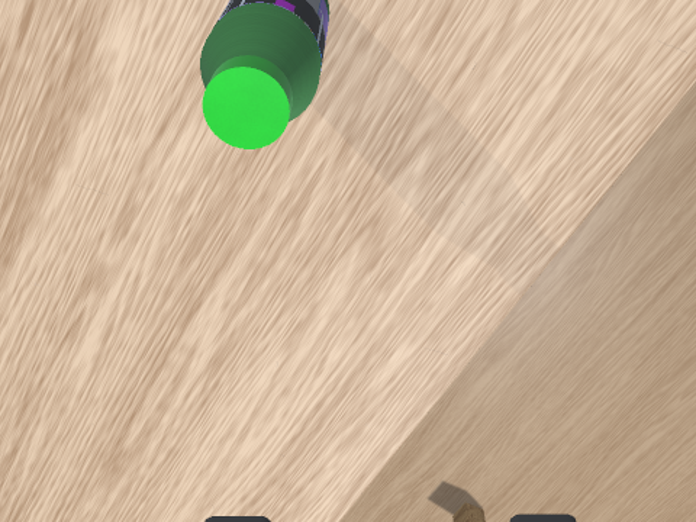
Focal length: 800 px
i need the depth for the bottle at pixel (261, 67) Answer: approx. 27.4 cm
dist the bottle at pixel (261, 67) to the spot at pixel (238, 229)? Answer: approx. 19.4 cm
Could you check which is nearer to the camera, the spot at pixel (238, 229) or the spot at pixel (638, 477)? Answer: the spot at pixel (238, 229)
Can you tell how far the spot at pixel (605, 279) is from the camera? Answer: approx. 145.4 cm
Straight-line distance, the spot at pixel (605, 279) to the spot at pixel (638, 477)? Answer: approx. 54.0 cm
